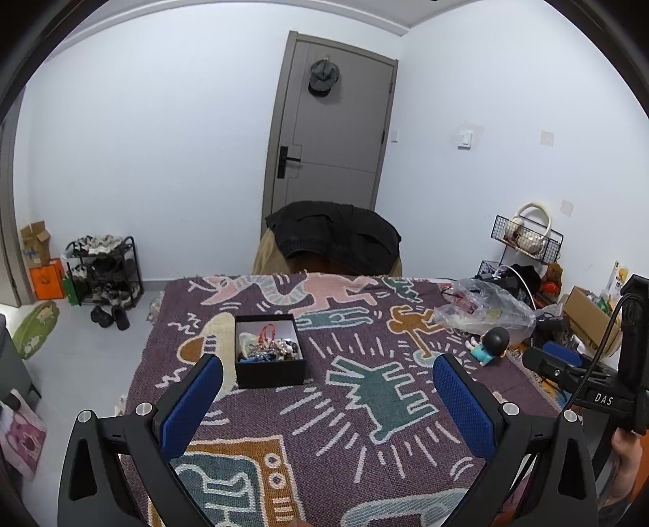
- quick check: point column 141, row 317 or point column 269, row 222 closer to cam?
- Point column 269, row 222.
- Please tell me the depth of point column 323, row 306 as seen from the camera. Give it in cm.
- 58.5 cm.
- Depth of point column 215, row 281 from the viewer in cm?
- 57.6 cm.
